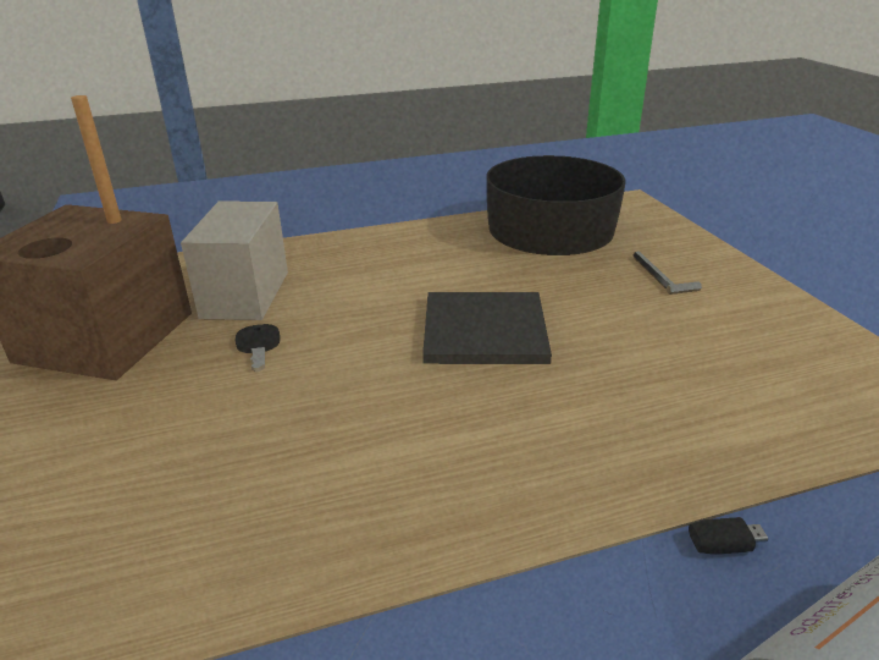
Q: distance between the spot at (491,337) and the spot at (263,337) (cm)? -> 13.5
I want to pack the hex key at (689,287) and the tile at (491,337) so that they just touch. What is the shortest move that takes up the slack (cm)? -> 8.7
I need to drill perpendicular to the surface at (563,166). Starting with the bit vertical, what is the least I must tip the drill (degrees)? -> 88
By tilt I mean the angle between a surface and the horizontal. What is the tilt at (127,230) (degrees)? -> 1
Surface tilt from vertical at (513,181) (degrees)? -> 4
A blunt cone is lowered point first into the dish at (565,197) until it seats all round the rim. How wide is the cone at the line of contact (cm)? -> 10.1
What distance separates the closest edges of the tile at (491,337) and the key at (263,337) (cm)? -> 8.7
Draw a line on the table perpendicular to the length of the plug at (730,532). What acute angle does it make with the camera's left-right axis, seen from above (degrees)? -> 86
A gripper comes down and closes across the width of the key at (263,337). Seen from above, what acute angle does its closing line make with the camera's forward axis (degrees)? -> 78
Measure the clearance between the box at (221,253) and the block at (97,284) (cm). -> 0.7
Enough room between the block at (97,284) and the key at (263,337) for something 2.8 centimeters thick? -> Yes.
